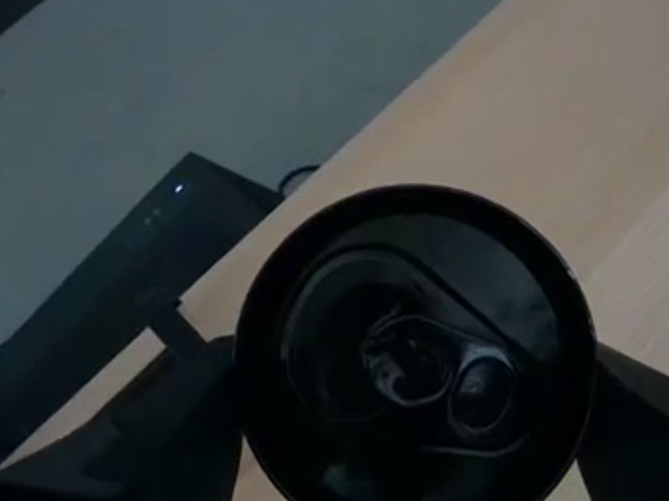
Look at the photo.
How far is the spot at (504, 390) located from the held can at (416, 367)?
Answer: 14 millimeters.
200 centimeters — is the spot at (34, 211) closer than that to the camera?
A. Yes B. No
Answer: A
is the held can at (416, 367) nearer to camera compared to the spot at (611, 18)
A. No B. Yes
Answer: B
